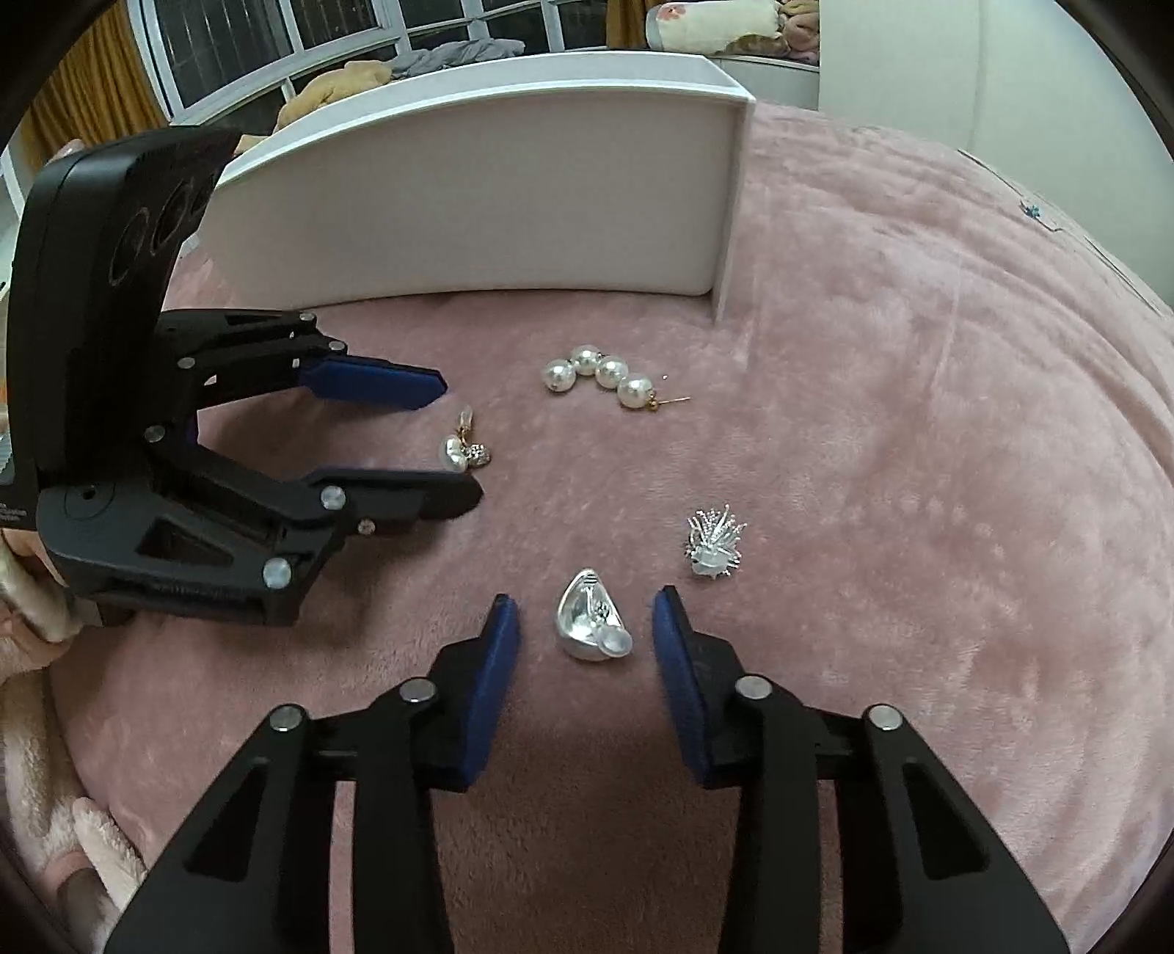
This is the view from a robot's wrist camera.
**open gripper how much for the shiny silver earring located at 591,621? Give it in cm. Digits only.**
1.7

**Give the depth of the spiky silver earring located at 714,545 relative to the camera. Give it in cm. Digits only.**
11.9

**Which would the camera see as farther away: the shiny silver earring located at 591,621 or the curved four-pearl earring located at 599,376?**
curved four-pearl earring

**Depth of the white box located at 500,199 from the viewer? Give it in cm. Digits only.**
14.9

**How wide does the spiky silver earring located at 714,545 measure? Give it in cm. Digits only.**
1.4

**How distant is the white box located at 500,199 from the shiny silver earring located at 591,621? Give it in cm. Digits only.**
15.6

